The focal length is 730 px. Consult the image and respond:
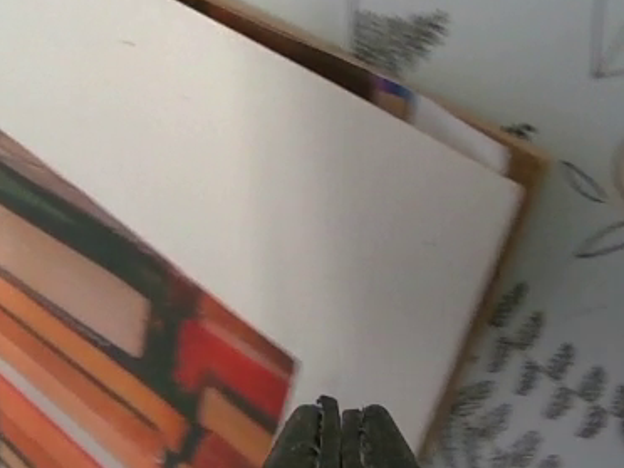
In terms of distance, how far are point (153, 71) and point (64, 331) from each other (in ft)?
0.266

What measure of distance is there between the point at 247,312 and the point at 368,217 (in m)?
0.036

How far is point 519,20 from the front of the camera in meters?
0.091

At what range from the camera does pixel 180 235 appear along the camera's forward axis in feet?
0.465

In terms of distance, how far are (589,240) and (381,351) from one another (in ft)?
0.126

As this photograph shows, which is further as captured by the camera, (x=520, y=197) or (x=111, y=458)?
(x=111, y=458)

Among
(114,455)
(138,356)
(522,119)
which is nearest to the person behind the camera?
(522,119)

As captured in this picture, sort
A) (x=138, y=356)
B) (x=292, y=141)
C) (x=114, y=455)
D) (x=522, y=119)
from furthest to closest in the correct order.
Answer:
(x=114, y=455) → (x=138, y=356) → (x=292, y=141) → (x=522, y=119)

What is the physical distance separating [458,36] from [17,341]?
0.156 meters

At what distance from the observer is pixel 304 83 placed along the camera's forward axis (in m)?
0.111

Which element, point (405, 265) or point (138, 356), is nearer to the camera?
point (405, 265)

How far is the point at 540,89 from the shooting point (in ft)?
0.303

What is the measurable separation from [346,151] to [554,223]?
3.2cm

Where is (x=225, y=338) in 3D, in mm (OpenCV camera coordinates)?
(-17, 20, 142)

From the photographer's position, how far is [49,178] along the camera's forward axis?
16.6 cm

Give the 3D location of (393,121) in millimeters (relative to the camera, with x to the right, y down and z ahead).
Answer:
(12, -16, 103)

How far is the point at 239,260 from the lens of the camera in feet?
0.435

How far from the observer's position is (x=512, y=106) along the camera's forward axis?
0.314 ft

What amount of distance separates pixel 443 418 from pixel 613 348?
0.032m

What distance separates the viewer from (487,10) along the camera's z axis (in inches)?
3.68

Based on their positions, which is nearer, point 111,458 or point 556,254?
point 556,254

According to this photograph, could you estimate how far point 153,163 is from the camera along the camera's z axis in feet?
0.459

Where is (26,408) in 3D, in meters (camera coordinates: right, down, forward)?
(-0.081, 0.049, 0.212)
